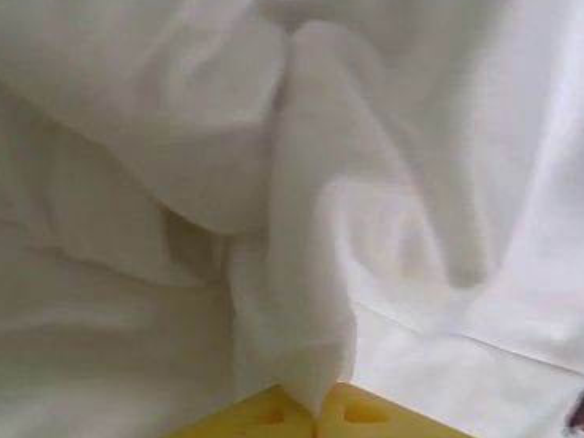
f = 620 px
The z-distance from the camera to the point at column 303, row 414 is 8.2 cm.
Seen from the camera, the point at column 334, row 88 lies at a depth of 10.8 cm.
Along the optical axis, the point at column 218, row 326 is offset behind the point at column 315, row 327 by 2.6 cm.
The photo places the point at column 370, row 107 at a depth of 10.9 cm.
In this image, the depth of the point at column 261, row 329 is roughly 10.4 cm.
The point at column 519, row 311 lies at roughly 14.2 cm from the camera.
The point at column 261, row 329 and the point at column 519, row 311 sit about 6.9 cm from each other.
